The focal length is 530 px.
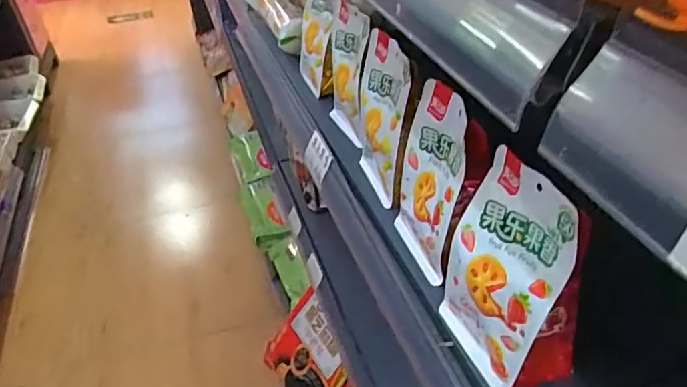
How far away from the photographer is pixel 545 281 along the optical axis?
1.062ft

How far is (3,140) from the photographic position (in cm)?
206.7

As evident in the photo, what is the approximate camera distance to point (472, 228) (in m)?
0.382

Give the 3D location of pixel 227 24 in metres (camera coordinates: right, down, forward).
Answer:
(-0.438, -0.638, 2.026)

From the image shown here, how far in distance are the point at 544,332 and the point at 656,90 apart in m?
0.243

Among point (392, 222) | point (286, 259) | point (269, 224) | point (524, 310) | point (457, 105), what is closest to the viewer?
point (524, 310)

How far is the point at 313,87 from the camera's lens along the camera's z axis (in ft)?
2.563

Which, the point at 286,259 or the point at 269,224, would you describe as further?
the point at 269,224

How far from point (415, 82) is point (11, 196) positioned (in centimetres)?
200.3

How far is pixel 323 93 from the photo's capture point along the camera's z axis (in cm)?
75.5

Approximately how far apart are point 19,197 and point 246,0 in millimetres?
1549

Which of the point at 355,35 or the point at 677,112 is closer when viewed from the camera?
the point at 677,112

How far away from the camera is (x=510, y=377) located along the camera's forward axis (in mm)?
364

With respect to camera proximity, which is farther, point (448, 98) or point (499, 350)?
point (448, 98)

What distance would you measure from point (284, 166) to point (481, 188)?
3.180 feet

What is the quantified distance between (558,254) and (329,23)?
500 mm

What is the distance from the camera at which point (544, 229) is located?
0.331 metres

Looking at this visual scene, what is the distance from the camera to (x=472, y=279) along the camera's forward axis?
382mm

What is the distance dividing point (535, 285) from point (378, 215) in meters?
0.232

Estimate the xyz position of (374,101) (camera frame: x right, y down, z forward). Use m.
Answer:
(0.032, -0.094, 0.541)

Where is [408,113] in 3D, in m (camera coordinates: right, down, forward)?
(0.059, -0.073, 0.481)

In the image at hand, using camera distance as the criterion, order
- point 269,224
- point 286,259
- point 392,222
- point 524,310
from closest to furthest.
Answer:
point 524,310 < point 392,222 < point 286,259 < point 269,224

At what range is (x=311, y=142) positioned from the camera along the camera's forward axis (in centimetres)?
68.3
